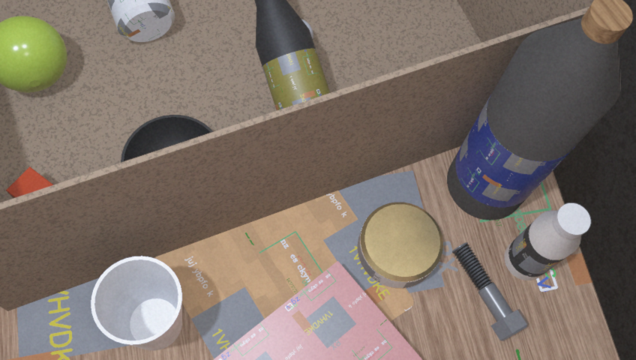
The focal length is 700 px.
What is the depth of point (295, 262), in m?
0.725
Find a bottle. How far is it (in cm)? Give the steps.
Pixel: (540, 111)
Edges: (505, 70), (580, 139)
Size in pixels = √((580 - 505)² + (139 - 70)²) = 102 px
Physical size ≈ 8.5 cm
Depth = focal length · physical size / size in pixels = 700 · 8.5 / 102 = 58.3 cm
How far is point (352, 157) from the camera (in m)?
0.689
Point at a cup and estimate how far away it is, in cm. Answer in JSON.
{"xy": [139, 303], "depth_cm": 69.2}
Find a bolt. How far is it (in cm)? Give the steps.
Pixel: (490, 295)
Edges: (460, 246), (515, 333)
Size in pixels = √((515 - 460)² + (333 - 246)²) = 103 px
Physical size ≈ 10.2 cm
Depth = focal length · physical size / size in pixels = 700 · 10.2 / 103 = 69.3 cm
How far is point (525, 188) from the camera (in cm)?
67.6
